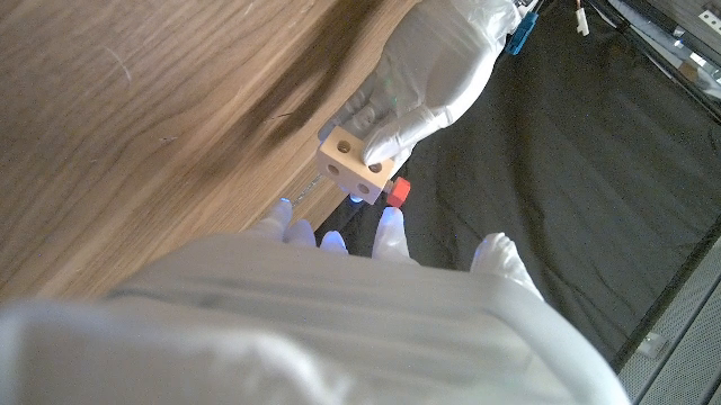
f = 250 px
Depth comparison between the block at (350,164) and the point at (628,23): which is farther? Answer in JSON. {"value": "point at (628,23)"}
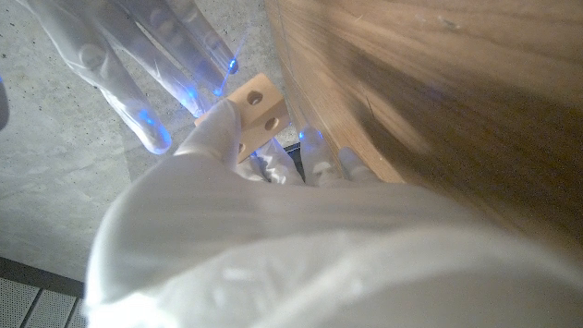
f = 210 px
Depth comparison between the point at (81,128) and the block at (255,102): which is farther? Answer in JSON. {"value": "point at (81,128)"}
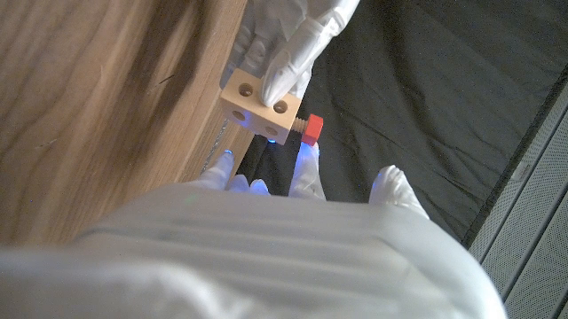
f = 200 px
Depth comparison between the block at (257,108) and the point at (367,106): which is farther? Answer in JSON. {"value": "point at (367,106)"}
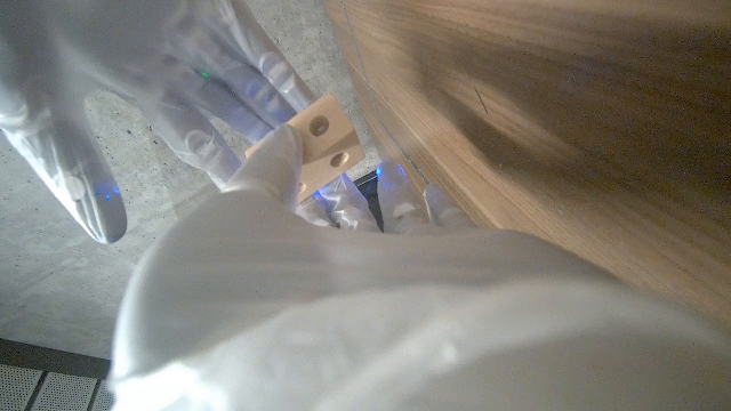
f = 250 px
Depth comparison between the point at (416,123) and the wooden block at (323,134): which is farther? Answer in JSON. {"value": "point at (416,123)"}
